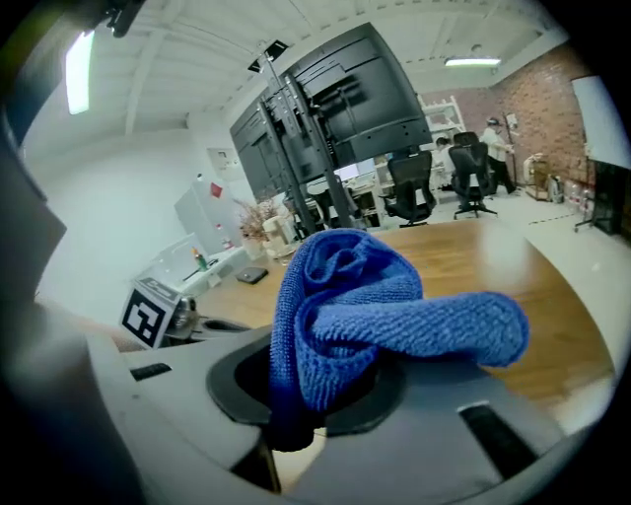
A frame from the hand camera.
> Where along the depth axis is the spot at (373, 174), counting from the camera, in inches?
88.1 inches.
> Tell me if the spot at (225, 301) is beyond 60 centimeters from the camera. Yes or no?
No.
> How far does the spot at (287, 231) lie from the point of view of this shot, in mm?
459 millimeters.
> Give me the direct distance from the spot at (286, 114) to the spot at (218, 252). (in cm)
143.0 centimeters.
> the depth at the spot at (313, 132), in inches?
20.9 inches.
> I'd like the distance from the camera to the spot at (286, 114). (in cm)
57.2 centimeters.
